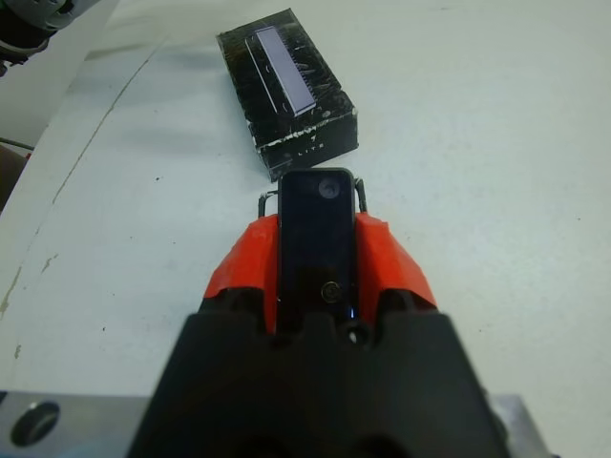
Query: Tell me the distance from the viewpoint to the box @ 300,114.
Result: Roughly 140 mm from the viewpoint.
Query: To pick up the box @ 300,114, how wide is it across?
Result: Around 50 mm across.
